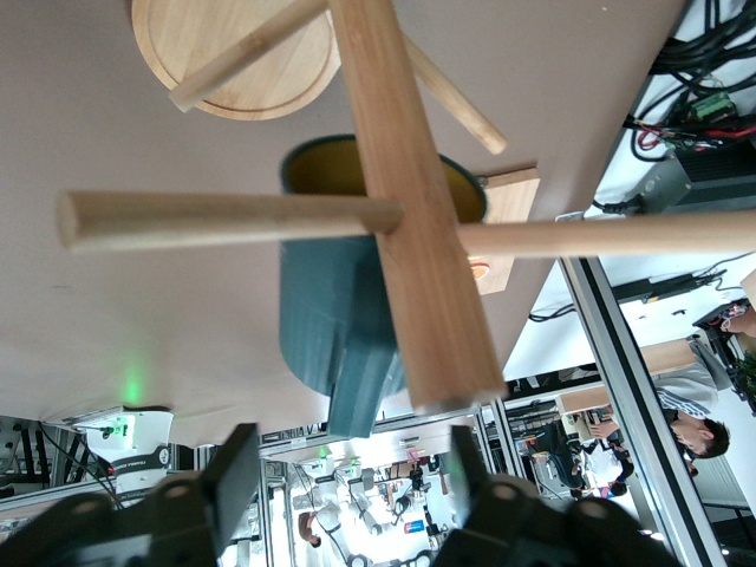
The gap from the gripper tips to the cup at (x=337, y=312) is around 56 mm.
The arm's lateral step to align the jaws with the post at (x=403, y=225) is 16 mm right.
